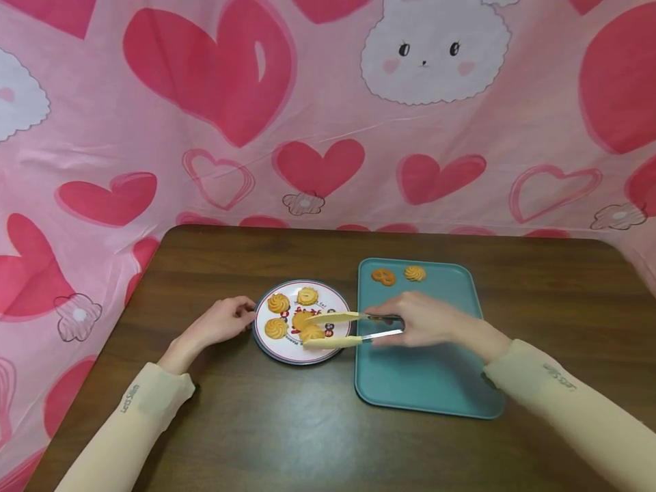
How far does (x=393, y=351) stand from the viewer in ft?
1.758

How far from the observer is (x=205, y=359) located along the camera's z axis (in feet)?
1.730

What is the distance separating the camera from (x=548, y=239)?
0.781m

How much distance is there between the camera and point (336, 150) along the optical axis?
535 mm

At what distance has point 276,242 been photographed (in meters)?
0.724

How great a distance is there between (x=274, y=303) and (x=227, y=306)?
0.340 ft

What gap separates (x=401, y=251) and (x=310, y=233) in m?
0.214

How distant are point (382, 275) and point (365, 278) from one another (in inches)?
1.38

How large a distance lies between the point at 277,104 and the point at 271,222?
0.329 m

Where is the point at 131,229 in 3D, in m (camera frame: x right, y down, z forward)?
(-0.394, -0.036, 0.607)

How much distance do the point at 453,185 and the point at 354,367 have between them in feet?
1.345

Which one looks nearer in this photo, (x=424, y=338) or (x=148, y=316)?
(x=424, y=338)

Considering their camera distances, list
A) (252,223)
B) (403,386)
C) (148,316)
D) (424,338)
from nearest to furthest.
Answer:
(424,338)
(403,386)
(148,316)
(252,223)

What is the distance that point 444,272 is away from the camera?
657 mm

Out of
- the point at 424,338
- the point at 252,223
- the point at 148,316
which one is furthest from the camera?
the point at 252,223

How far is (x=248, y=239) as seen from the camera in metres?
0.731

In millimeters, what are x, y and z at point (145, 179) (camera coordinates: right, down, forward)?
(-325, -132, 540)

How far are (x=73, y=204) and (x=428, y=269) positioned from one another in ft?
2.167

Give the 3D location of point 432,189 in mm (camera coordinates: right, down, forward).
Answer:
(199, -121, 624)

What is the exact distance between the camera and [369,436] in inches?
18.41

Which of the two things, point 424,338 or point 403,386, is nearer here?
point 424,338

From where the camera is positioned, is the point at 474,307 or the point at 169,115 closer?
the point at 169,115

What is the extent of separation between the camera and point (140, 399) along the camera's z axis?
38.1 centimetres
